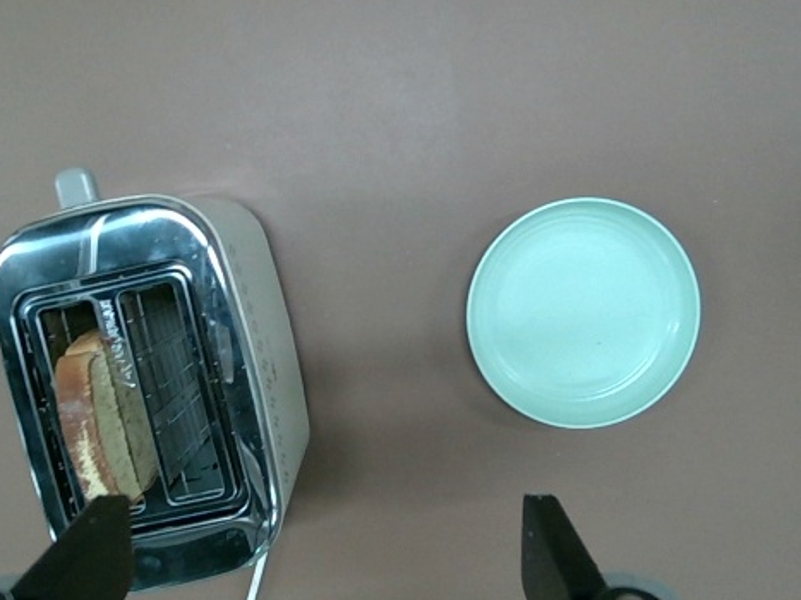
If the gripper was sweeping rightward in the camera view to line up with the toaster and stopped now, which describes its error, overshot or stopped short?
overshot
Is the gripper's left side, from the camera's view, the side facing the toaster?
yes
